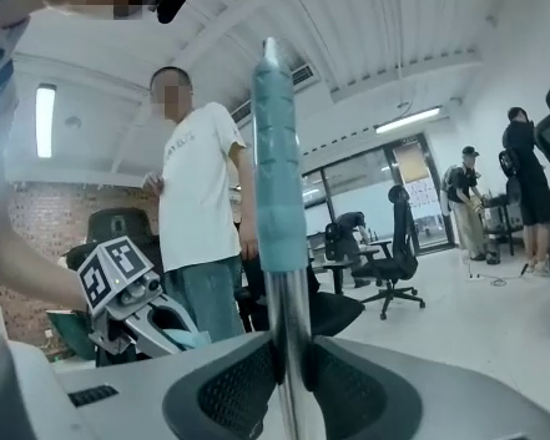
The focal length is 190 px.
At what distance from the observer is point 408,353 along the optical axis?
2.647 feet

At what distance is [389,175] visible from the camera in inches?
145.54

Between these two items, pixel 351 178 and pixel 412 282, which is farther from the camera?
pixel 351 178

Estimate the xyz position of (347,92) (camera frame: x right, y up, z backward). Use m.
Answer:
(1.002, 1.886, -2.366)

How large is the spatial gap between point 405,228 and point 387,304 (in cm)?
72.0

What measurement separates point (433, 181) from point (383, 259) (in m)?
3.012

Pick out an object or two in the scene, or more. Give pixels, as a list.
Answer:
- brick wall (21,237)

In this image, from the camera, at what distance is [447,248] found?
2.933 m

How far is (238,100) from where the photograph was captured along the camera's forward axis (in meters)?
2.389

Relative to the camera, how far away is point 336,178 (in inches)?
172.62

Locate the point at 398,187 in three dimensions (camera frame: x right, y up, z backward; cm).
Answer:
(109.4, 31.3, -146.6)

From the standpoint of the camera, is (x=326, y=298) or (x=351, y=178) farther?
(x=351, y=178)

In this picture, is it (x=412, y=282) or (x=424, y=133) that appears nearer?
(x=412, y=282)

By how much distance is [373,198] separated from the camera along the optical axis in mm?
3897

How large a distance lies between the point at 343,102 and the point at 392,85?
760mm

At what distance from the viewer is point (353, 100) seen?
2.453 metres

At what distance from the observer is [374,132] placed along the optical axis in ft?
11.879

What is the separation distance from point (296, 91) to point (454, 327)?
2752 mm
